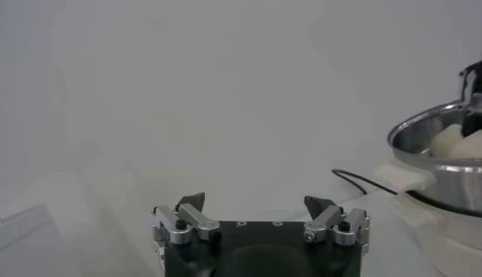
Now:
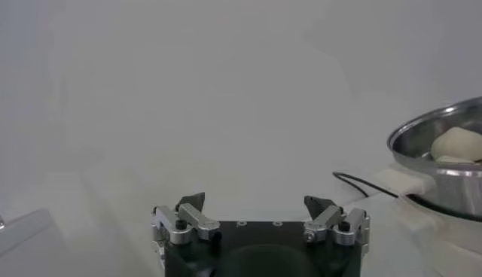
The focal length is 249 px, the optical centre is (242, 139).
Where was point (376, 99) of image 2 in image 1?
[375, 97]
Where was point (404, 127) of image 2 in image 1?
[404, 124]
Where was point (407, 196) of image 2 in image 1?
[407, 192]
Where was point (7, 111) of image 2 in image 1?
[3, 108]
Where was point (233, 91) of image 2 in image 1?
[232, 88]
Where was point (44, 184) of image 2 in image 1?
[41, 181]
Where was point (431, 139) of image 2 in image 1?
[430, 136]
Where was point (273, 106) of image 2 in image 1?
[272, 103]
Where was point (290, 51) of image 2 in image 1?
[289, 48]
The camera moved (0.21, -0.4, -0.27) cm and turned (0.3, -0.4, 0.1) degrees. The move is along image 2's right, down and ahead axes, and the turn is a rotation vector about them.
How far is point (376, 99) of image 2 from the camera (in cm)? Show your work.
In image 1: (375, 97)
Lens distortion: small
Corrected for the turn = (375, 97) rotated by (-0.3, 0.4, -0.1) degrees = (377, 98)
Shift in x = 377 − 376 = 1 px, too small to triangulate
Depth by eye ≈ 63.7 cm
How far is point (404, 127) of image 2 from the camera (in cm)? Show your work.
In image 1: (404, 124)
Lens distortion: small
Corrected for the turn = (404, 124) rotated by (-0.3, 0.4, -0.1) degrees = (406, 125)
Shift in x = 406 − 404 = 2 px, too small to triangulate
Depth by eye ≈ 46.9 cm
